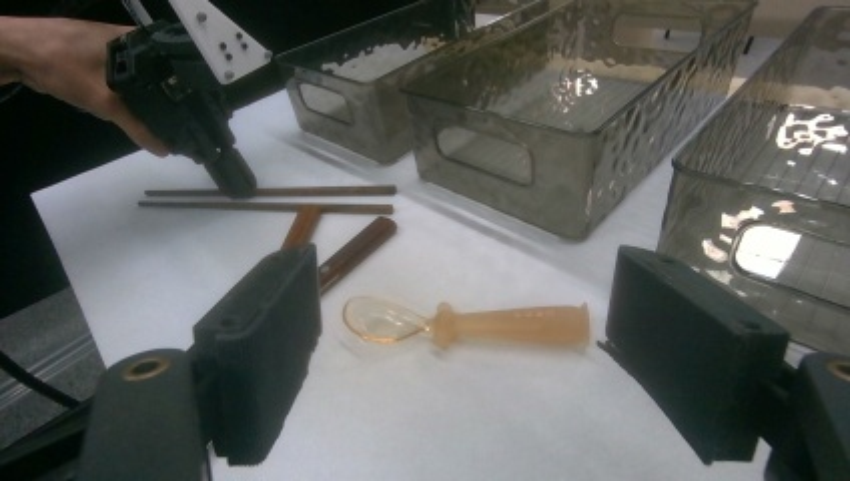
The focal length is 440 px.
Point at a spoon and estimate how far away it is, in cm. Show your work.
Location: (385, 323)
Edge pixels: (343, 320), (587, 329)
Size in the image = √((587 − 343)² + (329 − 320)²) = 244 px
Physical size ≈ 13.6 cm
Depth = focal length × physical size ÷ size in the image = 440 × 13.6 ÷ 244 = 24.5 cm
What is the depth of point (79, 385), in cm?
105.4
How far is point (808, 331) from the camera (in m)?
0.193
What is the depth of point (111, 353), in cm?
26.9
